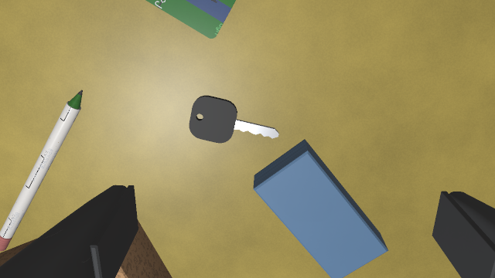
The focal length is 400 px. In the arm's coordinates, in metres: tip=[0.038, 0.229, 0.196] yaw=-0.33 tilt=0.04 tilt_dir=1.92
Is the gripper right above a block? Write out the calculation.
Block: at (319, 211)
Where the gripper would land: (277, 113)
Gap right in the picture ~ 0.025 m
Gap up in the picture ~ -0.051 m
Picture right, in the arm's axes = (cos(yaw), sin(yaw)) = (cos(-0.33), sin(-0.33)) = (0.946, -0.324)
Picture up, in the arm's axes = (-sin(yaw), cos(yaw)) = (0.324, 0.946)
Move = gap right * picture right + gap up * picture up = 0.025 * (0.946, -0.324) + (-0.051) * (0.324, 0.946) = (0.007, -0.056) m
New position = tip + move = (0.038, 0.229) + (0.007, -0.056) = (0.045, 0.173) m
Length of the move = sqrt(0.007**2 + (-0.056)**2) = 0.056 m
Lined up (within 0.02 m)? 0.056 >= 0.02, so no
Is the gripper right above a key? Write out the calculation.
Key: at (221, 120)
Where the gripper would land: (277, 113)
Gap right in the picture ~ -0.031 m
Gap up in the picture ~ -0.004 m
Picture right, in the arm's axes = (cos(yaw), sin(yaw)) = (cos(-0.33), sin(-0.33)) = (0.946, -0.324)
Picture up, in the arm's axes = (-sin(yaw), cos(yaw)) = (0.324, 0.946)
Move = gap right * picture right + gap up * picture up = -0.031 * (0.946, -0.324) + (-0.004) * (0.324, 0.946) = (-0.031, 0.006) m
New position = tip + move = (0.038, 0.229) + (-0.031, 0.006) = (0.007, 0.235) m
Length of the move = sqrt((-0.031)**2 + 0.006**2) = 0.032 m
Lined up (within 0.02 m)? 0.032 >= 0.02, so no
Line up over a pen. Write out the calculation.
Pen: at (40, 169)
Where the gripper would land: (277, 113)
Gap right in the picture ~ -0.140 m
Gap up in the picture ~ -0.036 m
Picture right, in the arm's axes = (cos(yaw), sin(yaw)) = (cos(-0.33), sin(-0.33)) = (0.946, -0.324)
Picture up, in the arm's axes = (-sin(yaw), cos(yaw)) = (0.324, 0.946)
Move = gap right * picture right + gap up * picture up = -0.140 * (0.946, -0.324) + (-0.036) * (0.324, 0.946) = (-0.144, 0.011) m
New position = tip + move = (0.038, 0.229) + (-0.144, 0.011) = (-0.106, 0.240) m
Length of the move = sqrt((-0.144)**2 + 0.011**2) = 0.144 m
Lined up before moving (within 0.02 m)? 0.144 >= 0.02, so no
